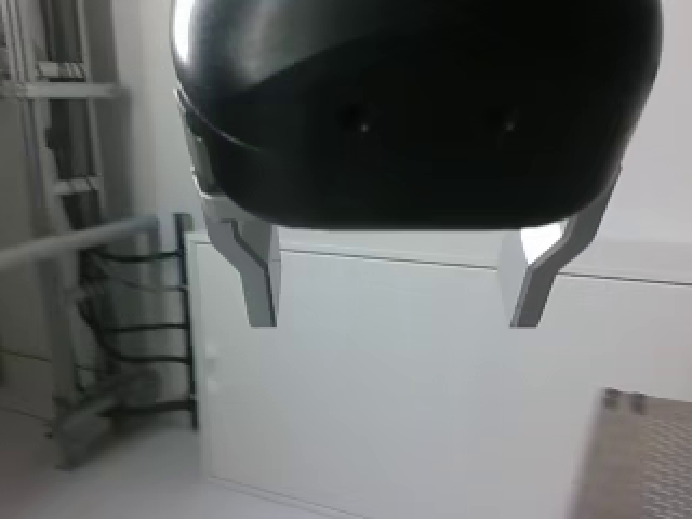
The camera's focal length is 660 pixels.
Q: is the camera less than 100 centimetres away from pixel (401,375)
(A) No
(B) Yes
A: (A) No
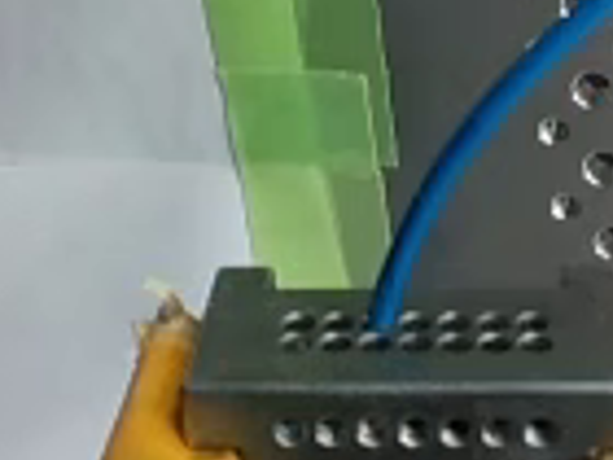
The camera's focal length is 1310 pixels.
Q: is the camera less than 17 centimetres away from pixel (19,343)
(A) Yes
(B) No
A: (B) No
